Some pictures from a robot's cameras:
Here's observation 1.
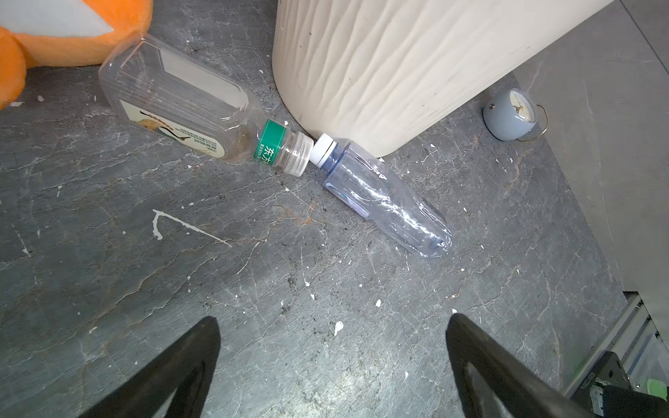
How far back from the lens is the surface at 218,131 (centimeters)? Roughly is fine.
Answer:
about 19 cm
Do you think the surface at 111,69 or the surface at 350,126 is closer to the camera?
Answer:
the surface at 111,69
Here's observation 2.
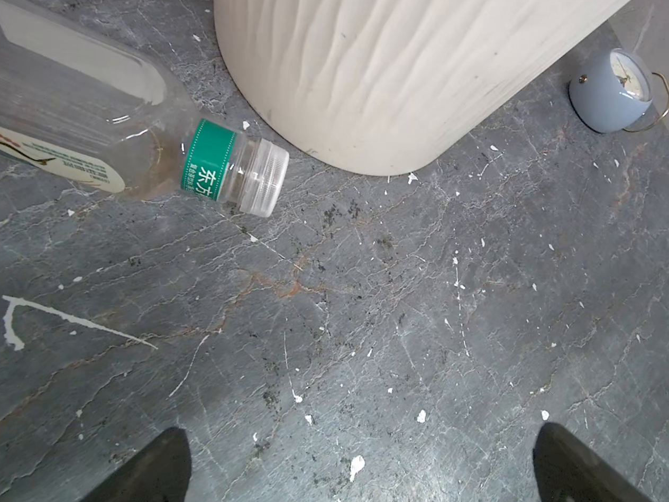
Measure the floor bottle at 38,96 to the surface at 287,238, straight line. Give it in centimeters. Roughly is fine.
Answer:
about 13 cm
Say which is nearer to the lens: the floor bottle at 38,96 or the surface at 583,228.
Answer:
the floor bottle at 38,96
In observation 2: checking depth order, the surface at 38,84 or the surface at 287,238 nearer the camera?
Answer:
the surface at 38,84
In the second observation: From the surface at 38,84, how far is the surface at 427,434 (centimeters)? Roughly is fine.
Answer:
about 27 cm
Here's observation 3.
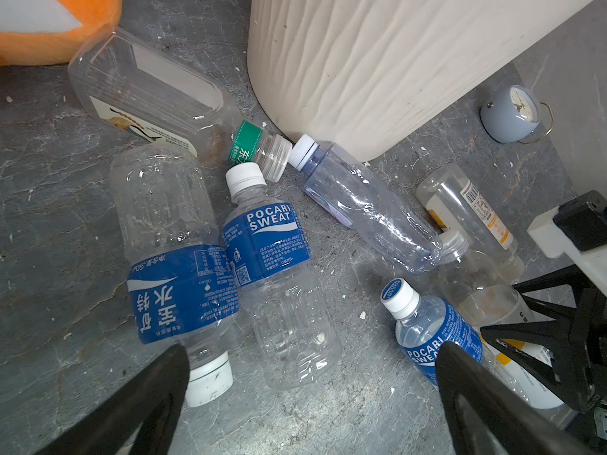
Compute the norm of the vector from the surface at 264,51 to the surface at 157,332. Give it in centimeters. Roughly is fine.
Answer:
about 23 cm
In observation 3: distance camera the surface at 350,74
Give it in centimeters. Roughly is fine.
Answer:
about 19 cm
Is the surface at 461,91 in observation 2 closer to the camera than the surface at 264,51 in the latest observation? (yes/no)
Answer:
yes
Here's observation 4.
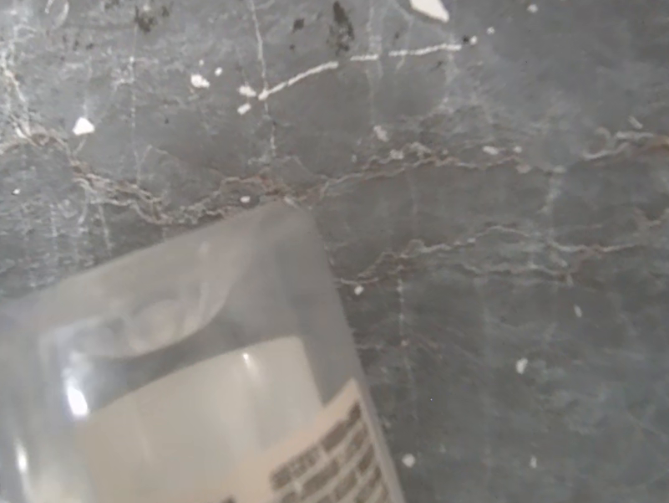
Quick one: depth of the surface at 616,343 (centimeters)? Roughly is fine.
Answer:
about 13 cm
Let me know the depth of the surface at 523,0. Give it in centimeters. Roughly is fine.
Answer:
about 13 cm
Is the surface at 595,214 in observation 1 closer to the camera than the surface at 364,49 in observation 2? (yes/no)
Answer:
no
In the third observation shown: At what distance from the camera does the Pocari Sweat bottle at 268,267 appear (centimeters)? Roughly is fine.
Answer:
about 18 cm
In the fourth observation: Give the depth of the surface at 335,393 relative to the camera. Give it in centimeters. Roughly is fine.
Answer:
about 7 cm
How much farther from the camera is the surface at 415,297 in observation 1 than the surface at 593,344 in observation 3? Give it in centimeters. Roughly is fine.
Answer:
9 cm
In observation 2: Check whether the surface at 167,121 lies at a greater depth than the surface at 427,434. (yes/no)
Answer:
no
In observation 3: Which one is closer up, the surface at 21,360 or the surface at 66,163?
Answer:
the surface at 21,360
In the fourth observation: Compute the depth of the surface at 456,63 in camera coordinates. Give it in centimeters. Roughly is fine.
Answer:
about 12 cm
